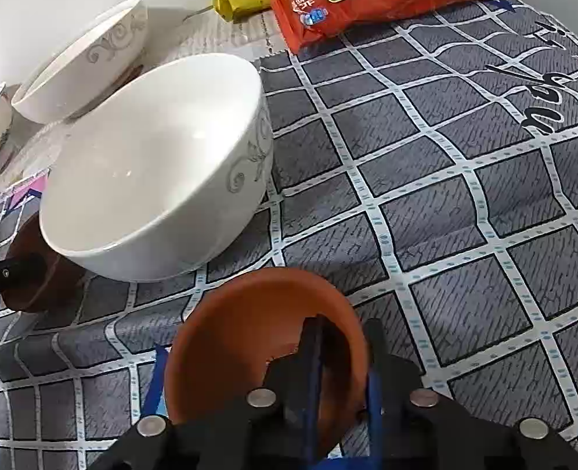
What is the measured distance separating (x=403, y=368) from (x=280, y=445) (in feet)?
0.129

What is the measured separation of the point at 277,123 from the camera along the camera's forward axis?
20.0 centimetres

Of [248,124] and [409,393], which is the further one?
[248,124]

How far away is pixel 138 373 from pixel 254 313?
0.073 metres

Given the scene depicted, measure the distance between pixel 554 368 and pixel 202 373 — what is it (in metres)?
0.125

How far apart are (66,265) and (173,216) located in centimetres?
12.5

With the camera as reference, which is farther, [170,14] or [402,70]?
[170,14]

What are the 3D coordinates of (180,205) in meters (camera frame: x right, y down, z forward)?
(-0.035, -0.009, 0.112)

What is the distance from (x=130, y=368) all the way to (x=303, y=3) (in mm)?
250

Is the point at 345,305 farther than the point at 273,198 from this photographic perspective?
No

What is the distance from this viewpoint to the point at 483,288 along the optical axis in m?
0.117

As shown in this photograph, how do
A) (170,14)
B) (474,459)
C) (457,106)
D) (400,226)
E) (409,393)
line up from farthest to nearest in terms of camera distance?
(170,14) → (457,106) → (400,226) → (409,393) → (474,459)

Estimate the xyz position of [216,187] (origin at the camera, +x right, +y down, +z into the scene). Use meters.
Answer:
(-0.025, -0.016, 0.119)

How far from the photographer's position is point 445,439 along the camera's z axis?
5.9cm

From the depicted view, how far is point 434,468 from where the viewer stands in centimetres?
5.3

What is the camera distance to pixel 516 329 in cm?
10.5

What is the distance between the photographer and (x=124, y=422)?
0.137 meters

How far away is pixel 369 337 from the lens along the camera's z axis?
0.334 feet

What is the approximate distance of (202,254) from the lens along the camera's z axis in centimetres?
13.8

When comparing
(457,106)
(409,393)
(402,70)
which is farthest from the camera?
(402,70)

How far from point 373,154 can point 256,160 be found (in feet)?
0.217

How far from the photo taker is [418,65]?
0.201 meters

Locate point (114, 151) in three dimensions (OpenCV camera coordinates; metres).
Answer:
(-0.101, -0.046, 0.184)
